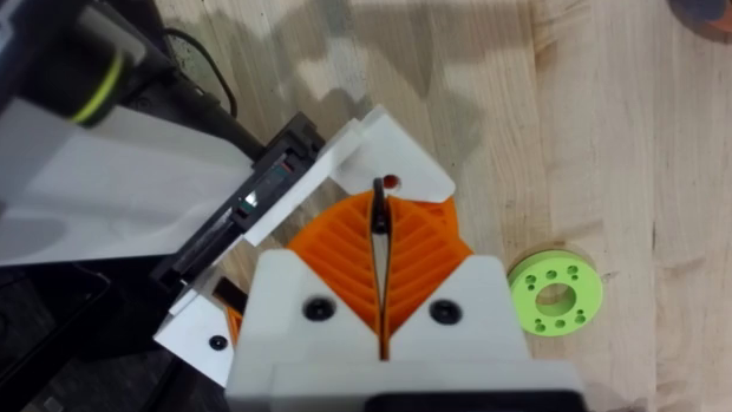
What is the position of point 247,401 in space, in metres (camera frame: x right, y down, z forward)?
(-0.027, 0.044, 0.098)

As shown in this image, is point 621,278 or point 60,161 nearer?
point 60,161

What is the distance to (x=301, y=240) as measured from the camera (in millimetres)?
148

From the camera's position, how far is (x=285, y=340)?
110mm

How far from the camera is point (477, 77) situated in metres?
0.357

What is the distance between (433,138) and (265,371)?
0.302 m

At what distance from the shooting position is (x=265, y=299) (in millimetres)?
122

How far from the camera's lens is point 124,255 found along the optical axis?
16.5 cm

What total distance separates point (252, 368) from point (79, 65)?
3.03 inches

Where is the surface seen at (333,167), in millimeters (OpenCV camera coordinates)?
(-14, -17, 190)

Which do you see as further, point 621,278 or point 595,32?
point 621,278

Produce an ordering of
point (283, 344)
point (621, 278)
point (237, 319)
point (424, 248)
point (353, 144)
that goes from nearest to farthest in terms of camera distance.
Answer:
point (283, 344), point (424, 248), point (353, 144), point (237, 319), point (621, 278)

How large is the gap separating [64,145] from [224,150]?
71 millimetres

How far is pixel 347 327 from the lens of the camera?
0.113m

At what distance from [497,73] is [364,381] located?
1.046ft

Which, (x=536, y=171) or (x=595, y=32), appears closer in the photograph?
(x=595, y=32)

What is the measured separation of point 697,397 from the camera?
0.470 meters

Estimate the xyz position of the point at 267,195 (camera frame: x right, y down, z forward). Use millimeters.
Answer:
(-43, -5, 190)

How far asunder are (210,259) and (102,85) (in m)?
0.122

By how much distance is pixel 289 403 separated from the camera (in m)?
0.094

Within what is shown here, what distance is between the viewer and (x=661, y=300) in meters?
0.427

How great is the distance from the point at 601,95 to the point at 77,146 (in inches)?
14.71

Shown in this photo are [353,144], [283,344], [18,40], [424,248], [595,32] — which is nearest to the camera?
[18,40]
